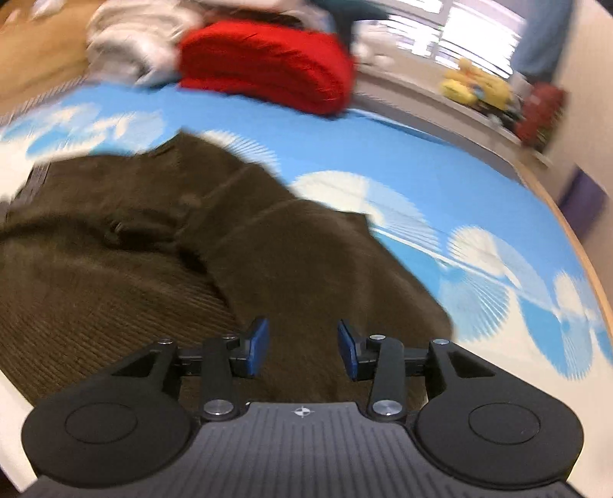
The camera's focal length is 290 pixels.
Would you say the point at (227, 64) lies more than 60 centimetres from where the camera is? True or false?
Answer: true
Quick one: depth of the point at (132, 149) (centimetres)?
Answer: It's 50.2 centimetres away.
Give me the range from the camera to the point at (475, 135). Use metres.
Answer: Roughly 1.065 metres.
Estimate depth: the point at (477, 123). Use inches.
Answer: About 40.4 inches from the camera.
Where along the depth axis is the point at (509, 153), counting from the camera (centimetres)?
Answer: 103.5 centimetres, roughly.
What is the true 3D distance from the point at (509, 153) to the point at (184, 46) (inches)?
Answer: Somewhere around 55.9 inches.
